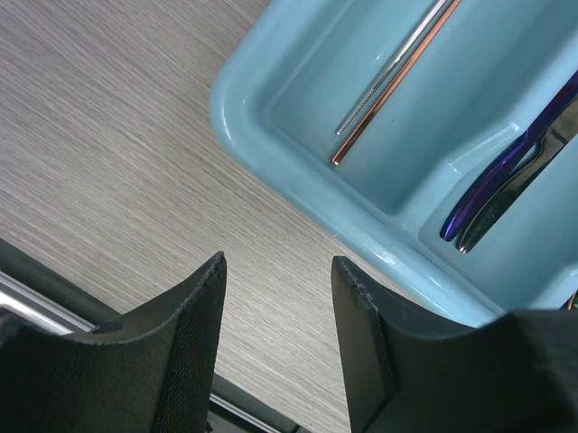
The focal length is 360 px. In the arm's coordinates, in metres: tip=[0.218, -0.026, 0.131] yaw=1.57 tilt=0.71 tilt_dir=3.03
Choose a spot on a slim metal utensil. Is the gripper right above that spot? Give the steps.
Slim metal utensil: pixel (348, 143)
Going straight down, the gripper lands at: (268, 215)
Error right in the image ≈ 0.057 m
Error up in the image ≈ 0.053 m
Image right, in the arm's axes = (cos(yaw), sin(yaw)) = (cos(1.57), sin(1.57)) = (0.001, 1.000)
Image up, in the arm's axes = (-sin(yaw), cos(yaw)) = (-1.000, 0.001)
Move = error right · image right + error up · image up = 0.057 · (0.001, 1.000) + 0.053 · (-1.000, 0.001) = (-0.053, 0.057) m
Target = tip + move = (0.218, -0.026) + (-0.053, 0.057) = (0.165, 0.031) m
Length of the move = √((-0.053)² + 0.057²) = 0.078 m
Lined up (within 0.02 m)? 0.078 ≥ 0.02, so no
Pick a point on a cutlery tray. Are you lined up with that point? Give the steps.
Cutlery tray: pixel (502, 56)
Going straight down, the gripper lands at: (268, 215)
Error right in the image ≈ 0.155 m
Error up in the image ≈ 0.110 m
Image right, in the arm's axes = (cos(yaw), sin(yaw)) = (cos(1.57), sin(1.57)) = (0.001, 1.000)
Image up, in the arm's axes = (-sin(yaw), cos(yaw)) = (-1.000, 0.001)
Move = error right · image right + error up · image up = 0.155 · (0.001, 1.000) + 0.110 · (-1.000, 0.001) = (-0.110, 0.155) m
Target = tip + move = (0.218, -0.026) + (-0.110, 0.155) = (0.108, 0.129) m
Length of the move = √((-0.110)² + 0.155²) = 0.190 m
Lined up (within 0.02 m)? 0.190 ≥ 0.02, so no
